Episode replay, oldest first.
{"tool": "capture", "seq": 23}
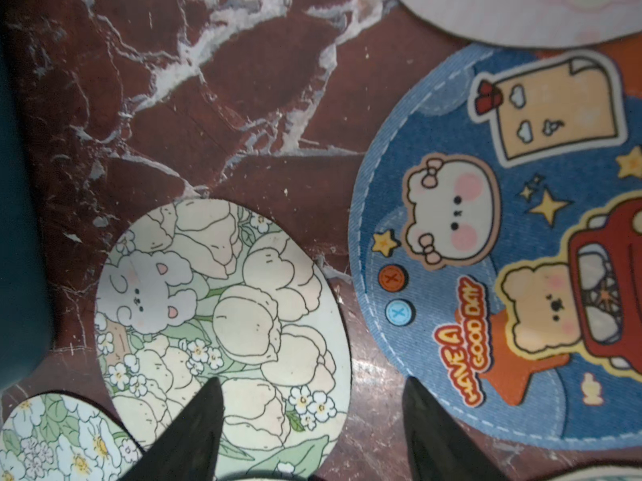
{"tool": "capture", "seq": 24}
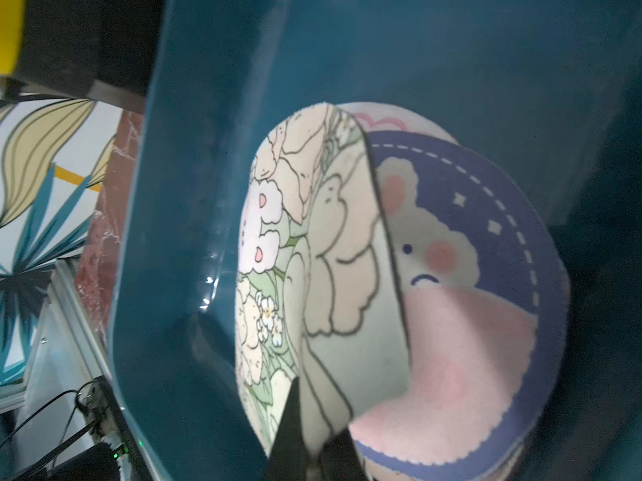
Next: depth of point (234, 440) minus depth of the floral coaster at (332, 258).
126 mm
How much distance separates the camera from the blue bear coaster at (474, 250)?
127 mm
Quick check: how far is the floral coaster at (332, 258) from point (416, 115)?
117 mm
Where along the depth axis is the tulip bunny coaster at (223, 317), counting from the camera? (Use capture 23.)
164 mm
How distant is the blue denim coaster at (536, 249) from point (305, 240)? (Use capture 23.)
110 mm
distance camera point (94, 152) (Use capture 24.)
386 mm
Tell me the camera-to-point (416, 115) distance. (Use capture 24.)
148 mm
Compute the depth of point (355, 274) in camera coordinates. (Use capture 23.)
146 mm
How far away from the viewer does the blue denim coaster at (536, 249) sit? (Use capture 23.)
128 mm
